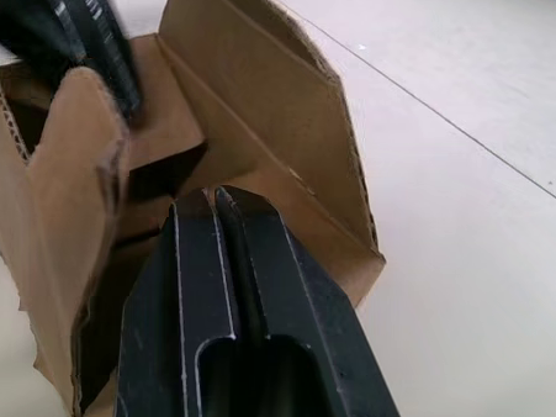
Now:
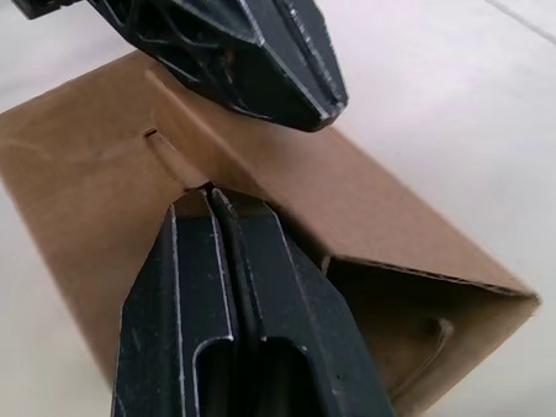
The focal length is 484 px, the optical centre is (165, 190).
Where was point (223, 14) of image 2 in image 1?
moved
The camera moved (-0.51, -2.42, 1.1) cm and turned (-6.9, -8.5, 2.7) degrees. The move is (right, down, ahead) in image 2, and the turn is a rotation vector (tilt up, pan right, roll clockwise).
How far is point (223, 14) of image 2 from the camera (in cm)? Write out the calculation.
In image 1: it moved, so can't triangulate
Depth by eye: about 8.3 cm
